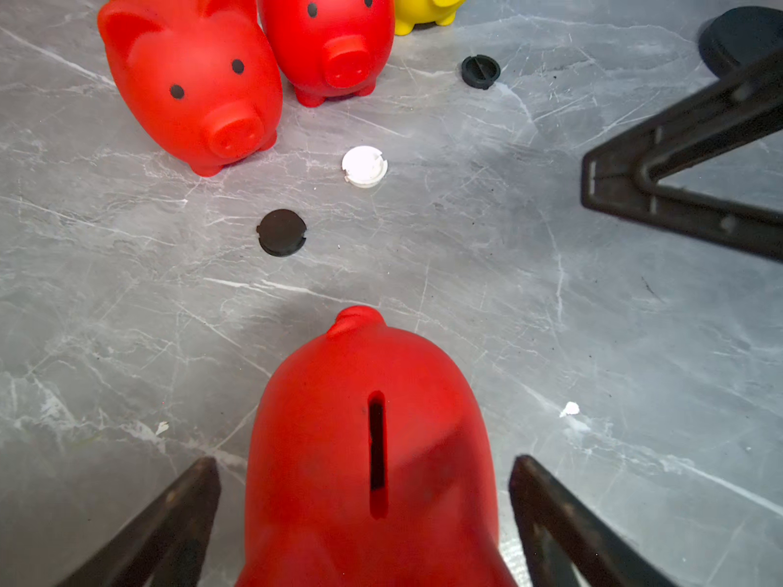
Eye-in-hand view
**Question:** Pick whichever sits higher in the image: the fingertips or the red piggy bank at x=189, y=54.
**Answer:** the red piggy bank at x=189, y=54

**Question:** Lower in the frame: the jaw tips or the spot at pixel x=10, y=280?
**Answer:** the jaw tips

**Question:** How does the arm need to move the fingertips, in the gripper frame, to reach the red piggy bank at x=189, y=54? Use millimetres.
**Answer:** 98 left, 114 up, 154 forward

